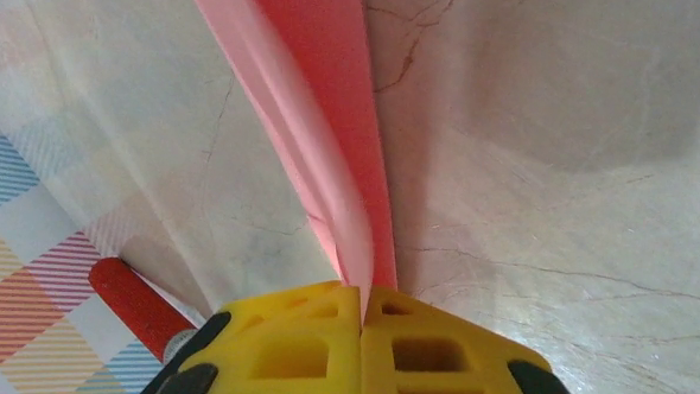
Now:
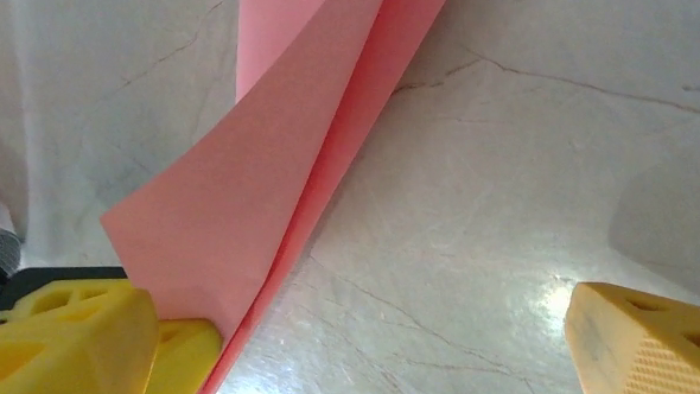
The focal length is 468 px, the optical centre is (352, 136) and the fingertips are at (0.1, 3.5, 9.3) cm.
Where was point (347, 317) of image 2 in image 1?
[541, 309]
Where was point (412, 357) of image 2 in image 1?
[657, 335]
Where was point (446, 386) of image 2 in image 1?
out of view
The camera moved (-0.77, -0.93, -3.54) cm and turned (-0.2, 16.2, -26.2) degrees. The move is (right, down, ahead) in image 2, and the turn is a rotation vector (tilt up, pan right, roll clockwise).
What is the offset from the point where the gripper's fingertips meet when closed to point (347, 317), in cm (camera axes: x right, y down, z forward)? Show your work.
Same point in image 1: (541, 309)
Lens distortion: small
With the camera's turn undone = (541, 309) rotated by (0.2, -16.2, 26.2) degrees = (315, 333)
Shift in x = 315 - 347 = -32 px
Pixels from centre = 315 - 352 = -37 px
Depth = (focal length · move right - pixels from centre · move ahead) / shift = (468 · (-0.77) - (-37) · (-3.54)) / (-32) = (-360.36 - 130.98) / (-32) = -491.34 / (-32) = 15.4 cm
Right of the camera = (x - centre x) · depth / focal length = (347 - 352) · 15.4 / 468 = -0.2 cm
Down from the camera = (y - centre y) · depth / focal length = (317 - 136) · 15.4 / 468 = 6.0 cm
Offset = (right, down, depth) - fingertips = (-0.2, 6.0, 15.4) - (0.1, 3.5, 9.3) = (-0.3, 2.5, 6.1) cm
Between the fingers? no
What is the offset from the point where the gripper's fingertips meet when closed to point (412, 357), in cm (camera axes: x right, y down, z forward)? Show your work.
Same point in image 1: (657, 335)
Lens distortion: small
With the camera's turn undone = (657, 335) rotated by (0.2, -16.2, 26.2) degrees = (397, 388)
Shift in y = 388 - 357 = 31 px
Pixels from centre = 388 - 136 = 252 px
Depth = (focal length · move down - pixels from centre · move ahead) / shift = (468 · (-0.93) - 252 · (-3.54)) / 31 = (-435.24 - (-892.08)) / 31 = 456.84 / 31 = 14.7 cm
Right of the camera = (x - centre x) · depth / focal length = (412 - 352) · 14.7 / 468 = 1.9 cm
Down from the camera = (y - centre y) · depth / focal length = (357 - 136) · 14.7 / 468 = 6.9 cm
Offset = (right, down, depth) - fingertips = (1.9, 6.9, 14.7) - (0.1, 3.5, 9.3) = (1.8, 3.4, 5.4) cm
Between the fingers? no
